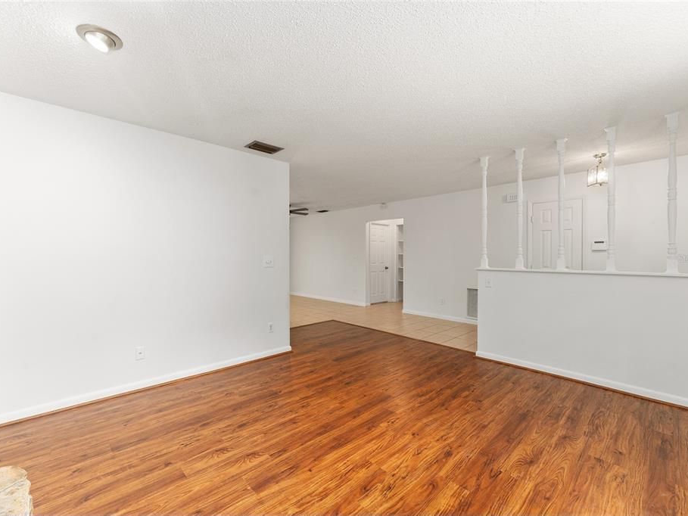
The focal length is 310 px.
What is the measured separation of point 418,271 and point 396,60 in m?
5.09

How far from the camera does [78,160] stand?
2580mm

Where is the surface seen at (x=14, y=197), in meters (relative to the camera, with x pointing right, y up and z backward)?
(-2.54, 0.46, -2.31)

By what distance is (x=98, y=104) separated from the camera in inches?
96.3

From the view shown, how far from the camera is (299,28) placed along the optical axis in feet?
5.51

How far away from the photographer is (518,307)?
3754 millimetres

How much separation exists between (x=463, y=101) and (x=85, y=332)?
3702 millimetres

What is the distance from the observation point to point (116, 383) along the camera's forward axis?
275 cm

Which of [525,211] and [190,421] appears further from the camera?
[525,211]

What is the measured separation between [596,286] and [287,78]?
11.4 feet

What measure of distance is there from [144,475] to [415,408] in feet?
6.33

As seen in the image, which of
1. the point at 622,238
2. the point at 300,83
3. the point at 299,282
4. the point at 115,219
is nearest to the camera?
the point at 300,83

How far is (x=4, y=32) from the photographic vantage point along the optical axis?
1.64m

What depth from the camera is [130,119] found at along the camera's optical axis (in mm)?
2744

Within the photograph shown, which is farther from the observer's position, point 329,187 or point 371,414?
point 329,187

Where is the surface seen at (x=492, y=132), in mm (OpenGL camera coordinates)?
(1467, 1253, -3156)

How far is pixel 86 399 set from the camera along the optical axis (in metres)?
2.59

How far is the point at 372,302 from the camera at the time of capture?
7.92 m

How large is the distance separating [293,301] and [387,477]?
6.83m

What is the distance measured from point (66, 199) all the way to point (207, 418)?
2.15 metres

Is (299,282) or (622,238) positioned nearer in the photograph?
(622,238)

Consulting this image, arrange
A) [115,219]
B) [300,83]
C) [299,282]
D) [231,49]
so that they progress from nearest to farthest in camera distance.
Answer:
[231,49] → [300,83] → [115,219] → [299,282]

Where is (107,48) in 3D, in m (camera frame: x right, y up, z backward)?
(-1.36, 1.21, -1.74)
